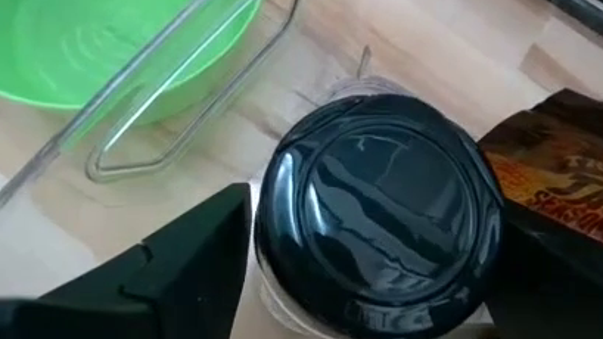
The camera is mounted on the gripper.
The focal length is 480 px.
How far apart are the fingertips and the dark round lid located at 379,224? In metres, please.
The fingertips are 0.029 metres from the dark round lid located at 379,224.
